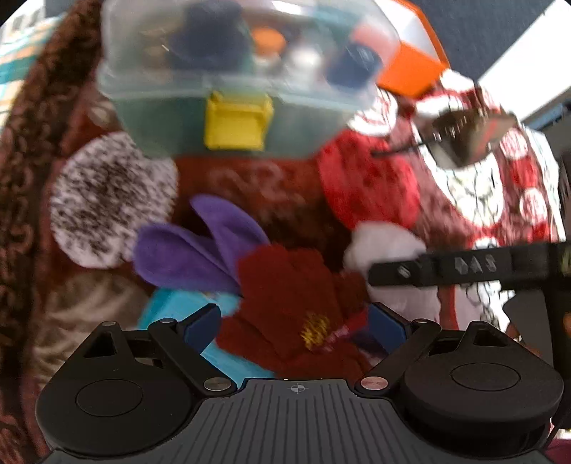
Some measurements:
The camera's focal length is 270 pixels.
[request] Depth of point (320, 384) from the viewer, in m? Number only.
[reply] 0.063
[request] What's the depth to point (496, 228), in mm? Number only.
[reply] 408
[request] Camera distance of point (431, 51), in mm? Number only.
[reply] 306
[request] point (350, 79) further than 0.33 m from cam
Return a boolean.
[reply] False
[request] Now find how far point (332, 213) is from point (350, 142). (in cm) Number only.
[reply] 10.8
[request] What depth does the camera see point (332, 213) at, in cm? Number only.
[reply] 29.2
